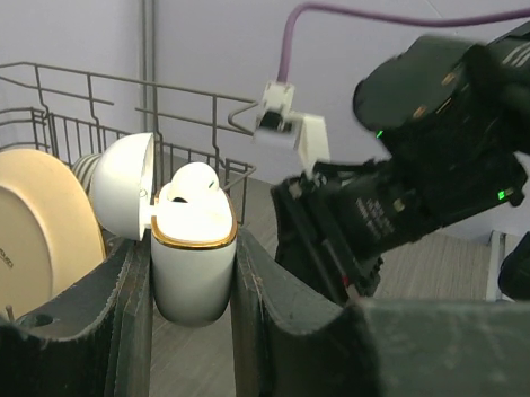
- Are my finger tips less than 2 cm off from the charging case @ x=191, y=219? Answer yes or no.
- no
